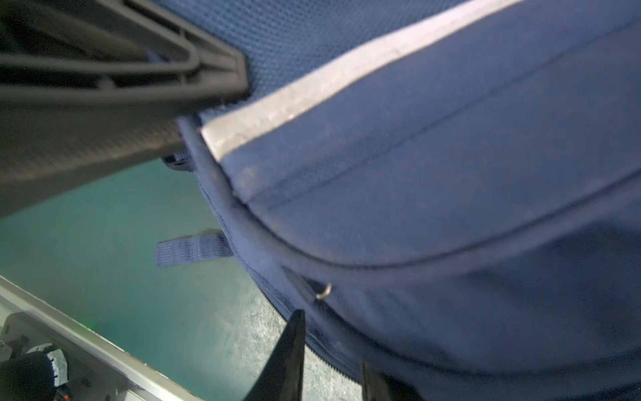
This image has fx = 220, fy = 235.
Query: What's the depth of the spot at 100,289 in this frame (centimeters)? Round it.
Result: From the lens, the spot at 100,289 is about 27 cm away.
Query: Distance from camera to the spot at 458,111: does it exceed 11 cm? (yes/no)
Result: no
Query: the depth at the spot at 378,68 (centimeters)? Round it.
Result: The spot at 378,68 is at a depth of 6 cm.
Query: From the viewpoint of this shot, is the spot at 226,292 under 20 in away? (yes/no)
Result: yes
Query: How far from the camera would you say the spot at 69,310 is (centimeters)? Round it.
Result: From the viewpoint of this photo, the spot at 69,310 is 28 cm away.
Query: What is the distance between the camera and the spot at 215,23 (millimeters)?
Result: The spot at 215,23 has a depth from the camera of 61 mm.
